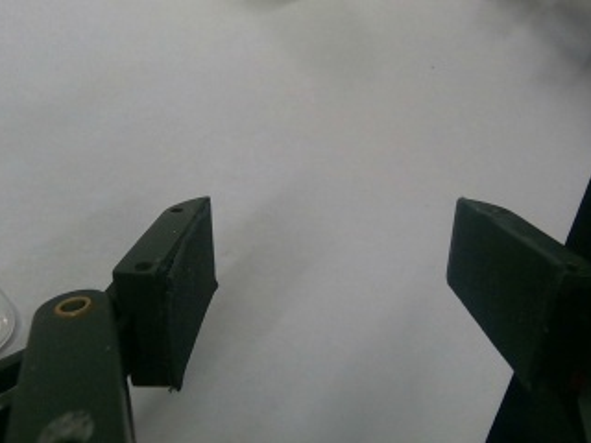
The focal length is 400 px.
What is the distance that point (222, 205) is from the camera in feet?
0.496

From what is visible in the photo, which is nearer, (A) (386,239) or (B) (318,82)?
(A) (386,239)

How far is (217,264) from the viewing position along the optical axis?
141 millimetres

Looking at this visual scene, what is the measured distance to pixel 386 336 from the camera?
0.152 m

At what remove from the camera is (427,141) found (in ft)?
0.674

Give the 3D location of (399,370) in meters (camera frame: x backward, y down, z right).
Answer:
(-0.149, 0.055, 0.039)

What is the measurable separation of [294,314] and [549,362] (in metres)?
0.085

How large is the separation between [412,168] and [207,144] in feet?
0.320

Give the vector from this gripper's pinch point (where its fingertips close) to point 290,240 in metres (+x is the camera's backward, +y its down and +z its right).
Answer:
(-0.043, 0.005, -0.011)

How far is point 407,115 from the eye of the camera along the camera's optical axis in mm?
208

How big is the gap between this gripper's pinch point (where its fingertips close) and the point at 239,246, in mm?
47

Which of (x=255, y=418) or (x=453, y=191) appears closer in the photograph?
(x=255, y=418)

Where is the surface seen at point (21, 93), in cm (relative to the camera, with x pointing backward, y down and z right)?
(-14.2, -4.6, -9.9)

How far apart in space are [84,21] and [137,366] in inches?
6.11

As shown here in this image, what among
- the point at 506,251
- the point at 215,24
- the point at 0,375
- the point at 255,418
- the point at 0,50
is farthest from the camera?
the point at 215,24

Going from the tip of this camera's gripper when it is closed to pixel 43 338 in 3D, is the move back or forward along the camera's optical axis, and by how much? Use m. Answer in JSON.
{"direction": "back", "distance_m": 0.052}

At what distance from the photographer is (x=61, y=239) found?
127mm

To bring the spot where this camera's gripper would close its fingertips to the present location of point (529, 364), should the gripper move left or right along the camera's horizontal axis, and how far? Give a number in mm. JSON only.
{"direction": "right", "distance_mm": 35}

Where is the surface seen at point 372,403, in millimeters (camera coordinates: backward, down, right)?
(-140, 64, 27)

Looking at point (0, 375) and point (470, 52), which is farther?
point (470, 52)

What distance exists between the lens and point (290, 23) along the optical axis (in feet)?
0.680

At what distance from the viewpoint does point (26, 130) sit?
0.137 metres

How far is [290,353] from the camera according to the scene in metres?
0.138

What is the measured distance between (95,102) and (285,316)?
4.23 inches

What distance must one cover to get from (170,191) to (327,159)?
69 millimetres

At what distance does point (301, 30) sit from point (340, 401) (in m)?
0.176

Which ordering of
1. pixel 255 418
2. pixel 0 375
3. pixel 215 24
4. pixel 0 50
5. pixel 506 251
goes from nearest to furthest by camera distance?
pixel 0 375, pixel 506 251, pixel 255 418, pixel 0 50, pixel 215 24
